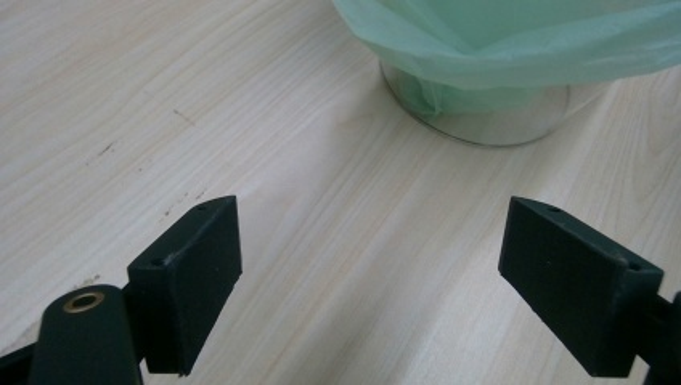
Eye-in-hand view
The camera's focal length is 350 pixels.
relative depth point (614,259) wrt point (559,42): -0.06 metres
